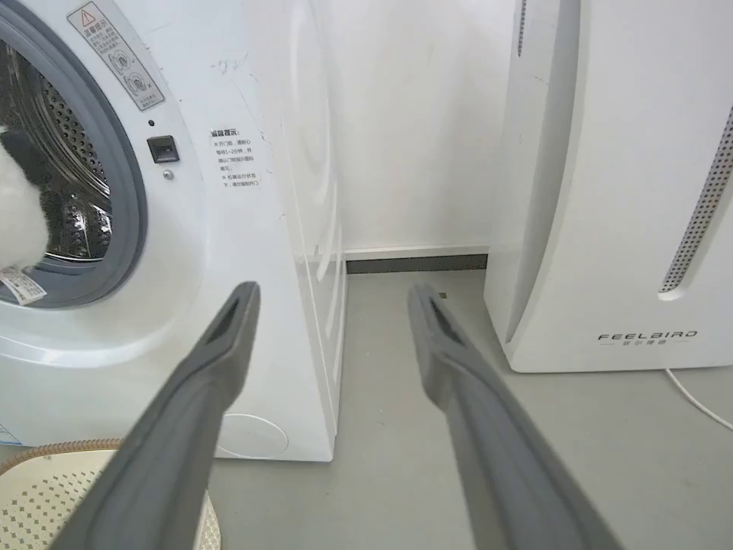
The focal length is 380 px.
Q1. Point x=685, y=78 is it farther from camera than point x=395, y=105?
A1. nope

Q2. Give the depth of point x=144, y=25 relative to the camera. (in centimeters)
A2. about 23.4 cm

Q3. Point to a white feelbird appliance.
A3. x=641, y=190

